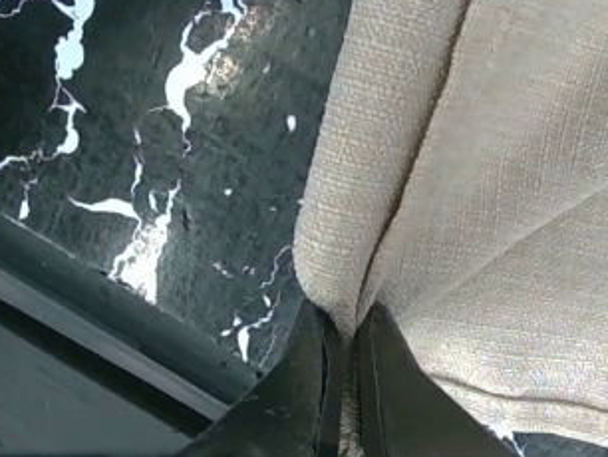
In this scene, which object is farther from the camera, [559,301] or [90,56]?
[90,56]

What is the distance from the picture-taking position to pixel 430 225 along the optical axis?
5.83 inches

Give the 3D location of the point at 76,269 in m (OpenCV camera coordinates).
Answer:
(-0.072, 0.013, 0.254)

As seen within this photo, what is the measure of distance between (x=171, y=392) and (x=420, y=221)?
0.153 metres

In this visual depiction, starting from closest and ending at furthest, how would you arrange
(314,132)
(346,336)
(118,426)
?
(346,336) < (314,132) < (118,426)

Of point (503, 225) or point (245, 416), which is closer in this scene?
point (245, 416)

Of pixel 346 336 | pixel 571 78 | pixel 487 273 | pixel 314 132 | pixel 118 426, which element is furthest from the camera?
pixel 118 426

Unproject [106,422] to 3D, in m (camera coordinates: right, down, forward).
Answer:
(-0.069, 0.068, 0.280)

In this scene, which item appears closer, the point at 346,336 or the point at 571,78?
the point at 346,336

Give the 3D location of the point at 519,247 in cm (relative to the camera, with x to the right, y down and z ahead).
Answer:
(5.0, 0.4, 17.8)

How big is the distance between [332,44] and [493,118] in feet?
0.196

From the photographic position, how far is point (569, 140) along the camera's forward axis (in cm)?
15.7

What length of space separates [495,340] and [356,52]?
0.094m

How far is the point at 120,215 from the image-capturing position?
23.7 centimetres

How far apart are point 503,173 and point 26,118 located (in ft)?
0.475

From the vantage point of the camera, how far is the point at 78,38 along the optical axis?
8.40 inches

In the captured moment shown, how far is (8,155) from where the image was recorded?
0.240 m

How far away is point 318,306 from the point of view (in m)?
0.135

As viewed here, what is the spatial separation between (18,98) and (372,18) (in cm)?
14.1

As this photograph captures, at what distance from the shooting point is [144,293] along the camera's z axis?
0.816 feet

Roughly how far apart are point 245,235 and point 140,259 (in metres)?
0.038

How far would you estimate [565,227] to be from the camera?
0.177 metres

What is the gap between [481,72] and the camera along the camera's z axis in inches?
5.43
